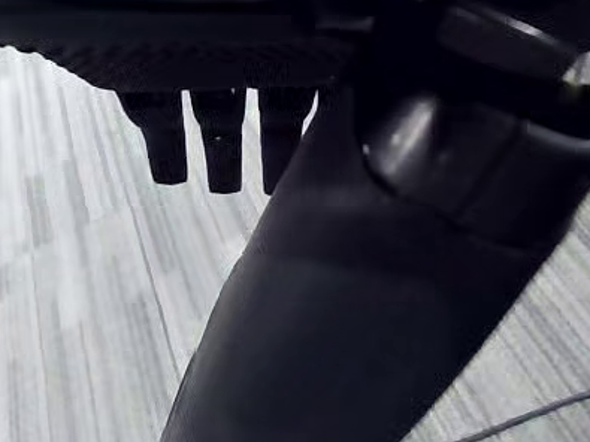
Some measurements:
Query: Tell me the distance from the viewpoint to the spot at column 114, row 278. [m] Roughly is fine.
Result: Its depth is about 0.66 meters.
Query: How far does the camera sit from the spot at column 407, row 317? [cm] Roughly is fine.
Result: It's about 6 centimeters away.
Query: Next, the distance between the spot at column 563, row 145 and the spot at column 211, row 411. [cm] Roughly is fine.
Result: I get 8 centimeters.
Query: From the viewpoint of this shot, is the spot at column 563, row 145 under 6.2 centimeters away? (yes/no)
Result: Yes
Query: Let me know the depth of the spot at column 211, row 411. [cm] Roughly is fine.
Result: Maybe 9 centimeters.
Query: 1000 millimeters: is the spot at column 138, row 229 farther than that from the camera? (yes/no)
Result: No
